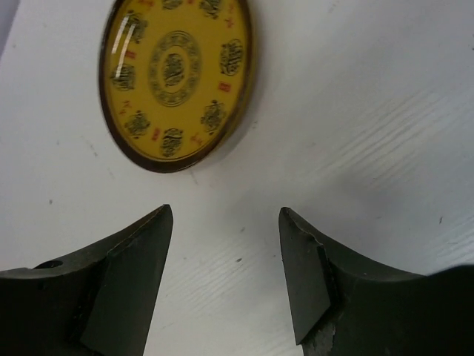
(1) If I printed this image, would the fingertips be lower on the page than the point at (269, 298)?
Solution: no
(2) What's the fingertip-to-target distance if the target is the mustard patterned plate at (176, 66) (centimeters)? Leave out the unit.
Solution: 14
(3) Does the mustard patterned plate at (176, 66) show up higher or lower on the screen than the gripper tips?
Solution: higher
